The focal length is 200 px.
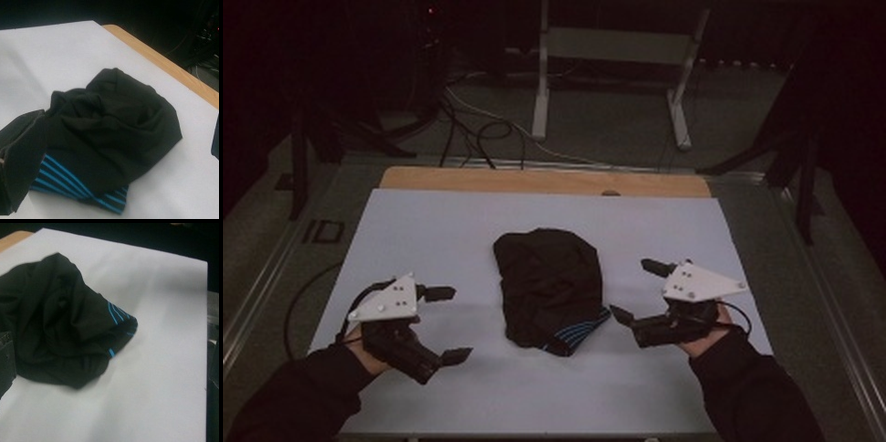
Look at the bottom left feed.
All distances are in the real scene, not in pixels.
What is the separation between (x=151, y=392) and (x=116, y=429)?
6.6cm

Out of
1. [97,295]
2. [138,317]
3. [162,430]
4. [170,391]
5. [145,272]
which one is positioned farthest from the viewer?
[145,272]

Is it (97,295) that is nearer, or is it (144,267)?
(97,295)

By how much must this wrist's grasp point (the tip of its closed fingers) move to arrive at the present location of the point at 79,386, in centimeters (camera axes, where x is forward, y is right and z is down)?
(13.5, -4.0, 6.1)

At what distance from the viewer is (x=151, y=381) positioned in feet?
0.878

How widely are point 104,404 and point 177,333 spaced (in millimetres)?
176

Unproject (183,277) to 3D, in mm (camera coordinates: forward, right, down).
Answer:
(474, 172, -128)

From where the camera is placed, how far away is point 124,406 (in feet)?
0.782

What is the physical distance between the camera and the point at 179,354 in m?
0.307

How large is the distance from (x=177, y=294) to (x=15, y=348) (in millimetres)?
330

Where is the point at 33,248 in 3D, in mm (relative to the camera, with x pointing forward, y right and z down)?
(504, -201, -222)

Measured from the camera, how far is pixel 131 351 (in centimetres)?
30.0

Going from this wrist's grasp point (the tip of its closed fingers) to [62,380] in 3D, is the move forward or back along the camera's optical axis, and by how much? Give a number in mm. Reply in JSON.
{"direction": "forward", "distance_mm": 129}

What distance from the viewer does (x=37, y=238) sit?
55.2 centimetres

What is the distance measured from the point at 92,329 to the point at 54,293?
0.068 m

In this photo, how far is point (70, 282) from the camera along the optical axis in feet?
0.903

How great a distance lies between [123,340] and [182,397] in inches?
4.16

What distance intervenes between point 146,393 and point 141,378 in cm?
2.2

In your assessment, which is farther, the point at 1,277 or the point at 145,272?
the point at 145,272

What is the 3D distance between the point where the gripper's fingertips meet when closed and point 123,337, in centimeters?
17.5

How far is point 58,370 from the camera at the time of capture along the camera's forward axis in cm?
24.3

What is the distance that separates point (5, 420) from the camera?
0.209 m

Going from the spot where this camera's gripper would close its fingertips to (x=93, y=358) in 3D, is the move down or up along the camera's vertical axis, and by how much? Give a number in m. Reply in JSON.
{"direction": "down", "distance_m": 0.026}

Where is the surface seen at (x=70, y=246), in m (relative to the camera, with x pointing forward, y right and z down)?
(0.531, -0.106, -0.234)

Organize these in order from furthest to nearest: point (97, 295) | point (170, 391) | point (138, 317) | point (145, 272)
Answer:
point (145, 272)
point (138, 317)
point (97, 295)
point (170, 391)

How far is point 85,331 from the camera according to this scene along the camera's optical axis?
0.251 m

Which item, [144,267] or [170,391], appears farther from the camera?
[144,267]
